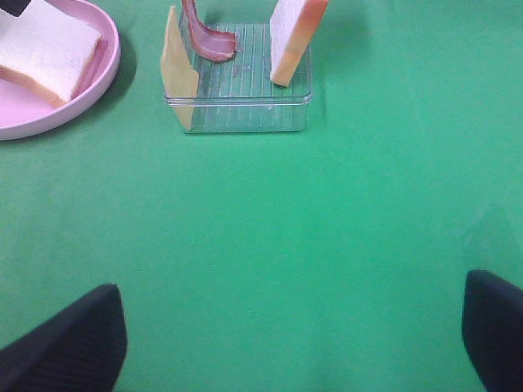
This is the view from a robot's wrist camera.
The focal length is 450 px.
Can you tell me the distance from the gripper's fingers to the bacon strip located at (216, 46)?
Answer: 434 millimetres
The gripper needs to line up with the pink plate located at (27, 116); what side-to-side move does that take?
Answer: Left: 246 millimetres
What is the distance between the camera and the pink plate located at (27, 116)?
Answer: 442 millimetres
